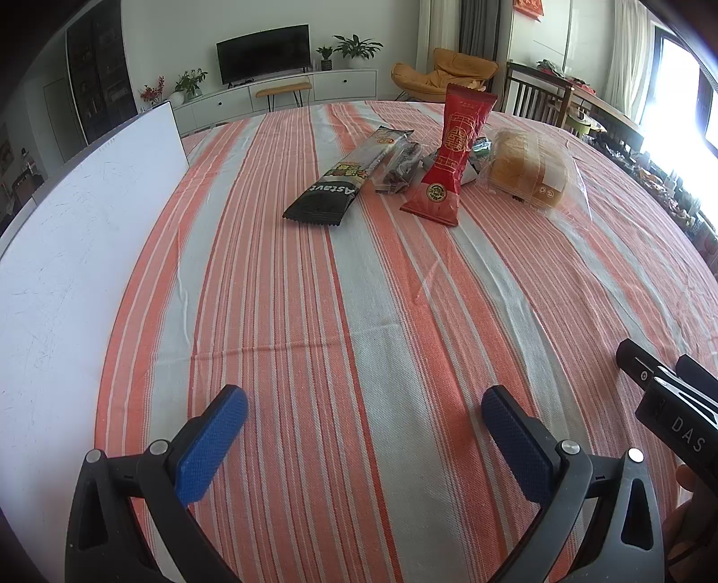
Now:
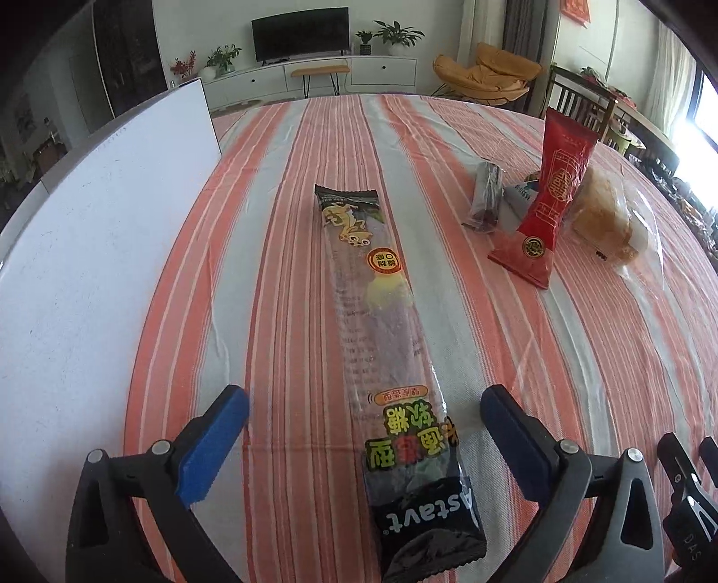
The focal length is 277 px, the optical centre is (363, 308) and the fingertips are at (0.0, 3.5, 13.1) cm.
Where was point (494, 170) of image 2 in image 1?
[409, 144]
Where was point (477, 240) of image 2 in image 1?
[393, 199]
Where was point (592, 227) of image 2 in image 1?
[504, 175]
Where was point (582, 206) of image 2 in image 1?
[492, 159]
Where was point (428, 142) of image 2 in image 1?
[362, 136]
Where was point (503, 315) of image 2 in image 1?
[410, 246]
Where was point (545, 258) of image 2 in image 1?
[449, 200]
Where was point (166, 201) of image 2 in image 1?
[143, 200]
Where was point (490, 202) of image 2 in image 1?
[396, 166]
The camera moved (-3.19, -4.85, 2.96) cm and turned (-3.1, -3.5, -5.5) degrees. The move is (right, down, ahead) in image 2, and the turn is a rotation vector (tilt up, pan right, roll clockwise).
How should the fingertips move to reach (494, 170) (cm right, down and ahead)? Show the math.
Match in image 1: (409, 144)
Lens distortion: too large to triangulate
Depth by eye: about 19.8 cm
Right of the camera: about 11.3 cm
Down from the camera: about -11.9 cm
From the fingertips = (right, down, depth) - fingertips = (11.3, -11.9, 19.8) - (0.0, 3.5, 13.1) = (11.3, -15.4, 6.7) cm
Between the fingers? no
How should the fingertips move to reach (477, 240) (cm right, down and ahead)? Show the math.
Match in image 1: (393, 199)
Lens distortion: small
With the camera's turn undone = (393, 199) rotated by (3.1, 3.5, 5.5) degrees = (423, 184)
Disparity in y = 184 - 240 = -56 px
Pixels from centre = 184 - 308 = -124 px
Depth = (focal length * move down - pixels from centre * move ahead) / disparity = (277 * (-4.85) - (-124) * 2.96) / (-56) = (-1343.45 - (-367.04)) / (-56) = -976.41 / (-56) = 17.4 cm
Right of the camera: about 7.8 cm
Down from the camera: about -4.7 cm
From the fingertips = (right, down, depth) - fingertips = (7.8, -4.7, 17.4) - (0.0, 3.5, 13.1) = (7.8, -8.2, 4.3) cm
Between the fingers? no
